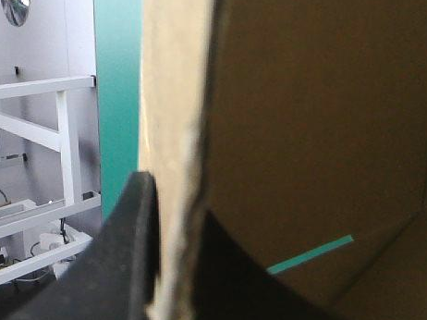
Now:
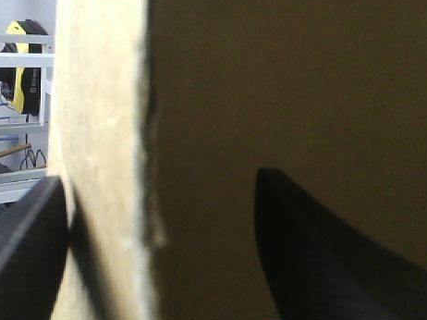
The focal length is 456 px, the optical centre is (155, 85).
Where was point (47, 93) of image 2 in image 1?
[0, 128]
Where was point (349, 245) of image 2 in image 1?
on the gripper
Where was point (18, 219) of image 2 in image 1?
on the gripper
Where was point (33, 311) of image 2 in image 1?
on the gripper
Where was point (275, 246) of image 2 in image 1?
on the gripper
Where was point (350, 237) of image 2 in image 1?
on the gripper
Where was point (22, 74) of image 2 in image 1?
out of view
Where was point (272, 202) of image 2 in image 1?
on the gripper
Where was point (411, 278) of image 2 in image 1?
on the gripper
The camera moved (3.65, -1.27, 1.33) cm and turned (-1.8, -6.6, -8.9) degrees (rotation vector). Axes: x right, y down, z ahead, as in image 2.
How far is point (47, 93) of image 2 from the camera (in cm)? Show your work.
Match in image 1: (0, 128)
Lens distortion: small
Without the rotation = (0, 128) rotated by (1.8, 6.6, 8.9) degrees = (53, 93)
Disparity in x = 53 - 47 = 6 px, too small to triangulate
Estimated depth ≈ 356.6 cm
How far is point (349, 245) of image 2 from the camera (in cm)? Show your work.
Match in image 1: it moves with the camera, so can't triangulate
Estimated depth ≈ 8.0 cm
